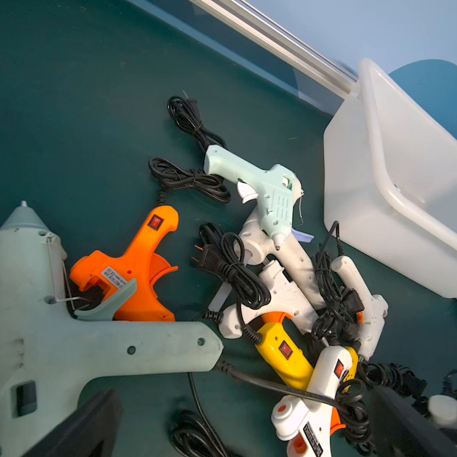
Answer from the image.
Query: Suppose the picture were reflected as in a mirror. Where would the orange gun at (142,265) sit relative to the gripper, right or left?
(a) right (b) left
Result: a
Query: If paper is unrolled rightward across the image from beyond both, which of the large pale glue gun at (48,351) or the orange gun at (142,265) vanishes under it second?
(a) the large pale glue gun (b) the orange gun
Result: b
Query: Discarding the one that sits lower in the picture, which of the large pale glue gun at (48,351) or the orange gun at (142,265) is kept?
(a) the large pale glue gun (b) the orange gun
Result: b
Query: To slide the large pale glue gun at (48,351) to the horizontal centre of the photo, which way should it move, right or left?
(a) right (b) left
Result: a
